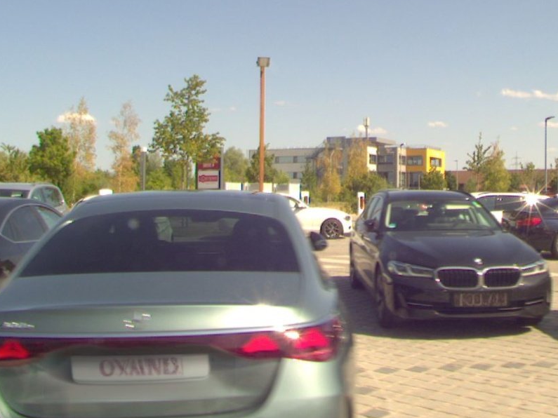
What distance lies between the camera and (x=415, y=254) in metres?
7.23

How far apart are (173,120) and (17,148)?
3636 cm

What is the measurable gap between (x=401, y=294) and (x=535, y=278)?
4.60ft

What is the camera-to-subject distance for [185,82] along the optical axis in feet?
96.3

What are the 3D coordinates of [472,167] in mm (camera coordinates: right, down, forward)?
(13421, -2741, 46742)

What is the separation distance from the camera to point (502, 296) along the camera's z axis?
6861 mm

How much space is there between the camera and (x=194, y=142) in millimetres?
29221

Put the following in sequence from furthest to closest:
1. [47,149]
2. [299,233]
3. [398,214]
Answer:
[47,149] → [398,214] → [299,233]

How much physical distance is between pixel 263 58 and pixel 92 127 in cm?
3978

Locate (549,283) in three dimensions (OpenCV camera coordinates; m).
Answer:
(2.83, 0.76, 7.03)

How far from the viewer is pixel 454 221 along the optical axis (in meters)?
9.42

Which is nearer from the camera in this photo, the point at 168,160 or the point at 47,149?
the point at 168,160

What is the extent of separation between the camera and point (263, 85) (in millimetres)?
24547

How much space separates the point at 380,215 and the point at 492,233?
4.64ft

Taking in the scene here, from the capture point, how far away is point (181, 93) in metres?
29.4

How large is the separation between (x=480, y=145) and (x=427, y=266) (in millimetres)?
42131

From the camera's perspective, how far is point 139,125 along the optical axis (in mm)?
61538

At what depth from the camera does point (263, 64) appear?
24.3 meters

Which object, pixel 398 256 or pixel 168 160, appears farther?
pixel 168 160

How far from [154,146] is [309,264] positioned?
2636 cm

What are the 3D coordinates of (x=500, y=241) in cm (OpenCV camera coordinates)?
(246, 35, 749)

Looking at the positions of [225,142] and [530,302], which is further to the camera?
[225,142]

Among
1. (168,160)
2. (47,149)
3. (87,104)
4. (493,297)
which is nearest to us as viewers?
(493,297)
